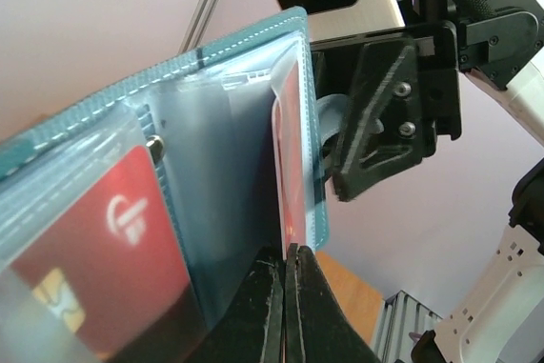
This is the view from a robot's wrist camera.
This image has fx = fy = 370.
Someone directly in front of the camera, looking back at it, wants to face the card holder near (87, 211). Should they turn left or right?
A. right
B. left
A. right
Would the red credit card near (106, 268) mostly fit inside a crop of the image's right half?
A. yes
B. no
B. no
